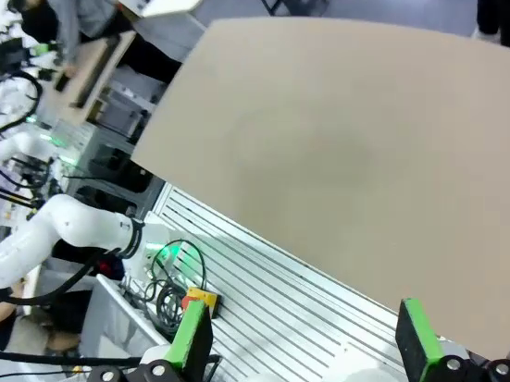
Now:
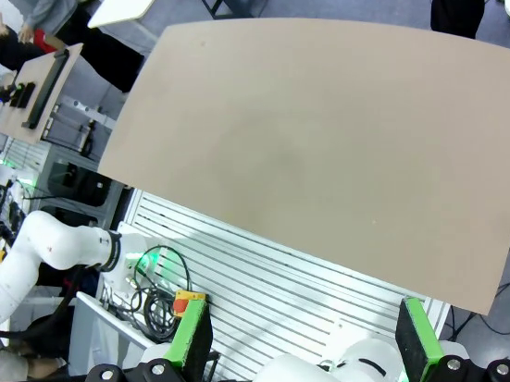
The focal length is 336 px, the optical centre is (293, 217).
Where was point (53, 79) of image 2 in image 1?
[103, 63]
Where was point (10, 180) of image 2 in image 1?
[51, 157]
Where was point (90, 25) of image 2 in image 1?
[144, 14]
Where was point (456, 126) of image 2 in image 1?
[497, 147]
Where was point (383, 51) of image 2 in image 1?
[426, 59]
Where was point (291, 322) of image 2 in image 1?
[297, 337]
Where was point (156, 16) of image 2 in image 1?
[216, 11]
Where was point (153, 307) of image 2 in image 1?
[167, 300]
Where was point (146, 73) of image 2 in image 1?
[191, 63]
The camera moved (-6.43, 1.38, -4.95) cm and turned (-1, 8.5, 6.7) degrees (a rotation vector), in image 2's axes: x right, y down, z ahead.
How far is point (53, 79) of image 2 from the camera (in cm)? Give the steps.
Match in image 1: (103, 63)
Lens distortion: too large to triangulate
Depth ≈ 136.0 cm
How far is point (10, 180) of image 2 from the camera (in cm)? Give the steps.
Match in image 1: (51, 157)
Lens distortion: too large to triangulate
Depth ≈ 135.9 cm
